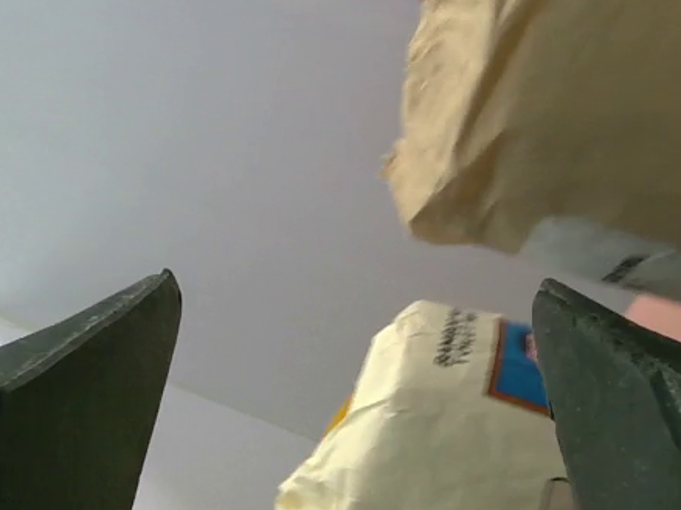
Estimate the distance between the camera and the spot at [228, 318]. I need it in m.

0.541 meters

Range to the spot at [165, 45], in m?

0.436 meters

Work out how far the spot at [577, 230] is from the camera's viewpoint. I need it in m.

0.117 meters

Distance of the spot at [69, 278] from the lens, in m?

0.575 meters

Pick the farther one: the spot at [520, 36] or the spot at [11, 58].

the spot at [11, 58]

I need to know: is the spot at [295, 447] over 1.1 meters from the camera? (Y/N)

N

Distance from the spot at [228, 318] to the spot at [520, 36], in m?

0.467 meters

